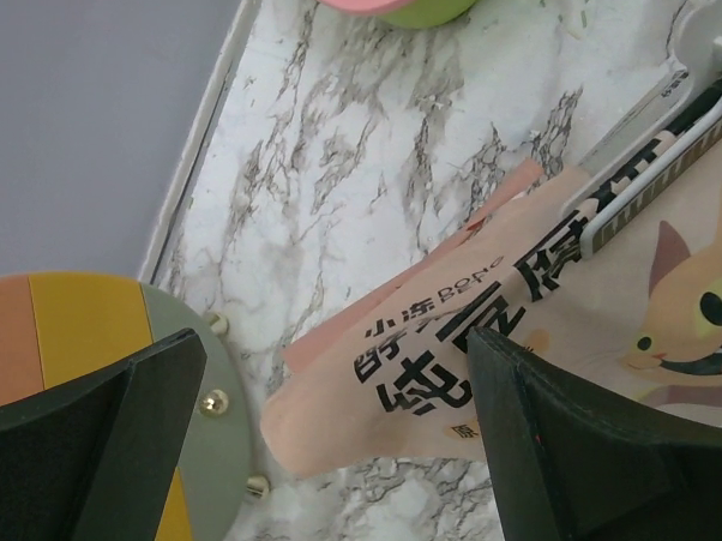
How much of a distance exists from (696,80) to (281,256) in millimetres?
333

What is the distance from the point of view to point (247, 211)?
1.483 feet

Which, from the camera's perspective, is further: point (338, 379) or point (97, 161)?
point (97, 161)

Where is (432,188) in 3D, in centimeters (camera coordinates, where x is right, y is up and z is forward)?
(5.2, 6.0, 34.8)

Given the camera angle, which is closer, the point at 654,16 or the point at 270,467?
the point at 654,16

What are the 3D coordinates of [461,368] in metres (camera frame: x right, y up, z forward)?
(0.032, -0.032, 0.151)

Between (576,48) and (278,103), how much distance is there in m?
0.255

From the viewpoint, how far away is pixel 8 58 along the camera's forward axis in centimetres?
37.2

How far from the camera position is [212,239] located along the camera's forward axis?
0.476m

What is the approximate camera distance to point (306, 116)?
42.1 cm

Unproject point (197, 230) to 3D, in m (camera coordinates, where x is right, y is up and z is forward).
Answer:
(-0.172, 0.041, 0.491)

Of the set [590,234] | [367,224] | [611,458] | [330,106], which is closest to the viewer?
[611,458]

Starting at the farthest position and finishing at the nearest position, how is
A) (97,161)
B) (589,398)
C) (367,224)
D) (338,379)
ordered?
(97,161) → (367,224) → (338,379) → (589,398)

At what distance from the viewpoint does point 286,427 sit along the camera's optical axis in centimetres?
17.4

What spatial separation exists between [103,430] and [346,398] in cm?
8.9

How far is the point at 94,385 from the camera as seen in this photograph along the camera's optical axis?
9.3 centimetres

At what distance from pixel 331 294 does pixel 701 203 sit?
27.5 centimetres

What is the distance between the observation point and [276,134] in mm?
439

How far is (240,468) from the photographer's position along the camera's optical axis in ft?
1.229

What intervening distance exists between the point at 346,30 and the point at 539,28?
0.164m

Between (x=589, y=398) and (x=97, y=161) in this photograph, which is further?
(x=97, y=161)

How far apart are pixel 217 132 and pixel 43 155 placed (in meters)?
0.158

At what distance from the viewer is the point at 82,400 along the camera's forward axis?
85 mm
